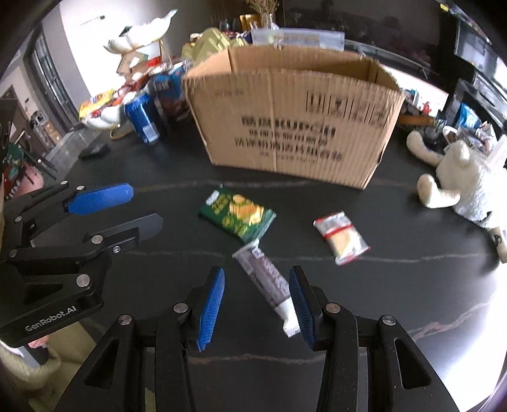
Which way would you flick the white packet at x=345, y=242, right or left from the camera's view, to shrink its gap to the green cracker packet at x=233, y=212? Answer in JSON. Answer: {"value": "left"}
If the green cracker packet at x=233, y=212 slides left in the image, does the sideways gap between it and the white packet at x=345, y=242 get smaller? Answer in JSON. Answer: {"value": "no"}
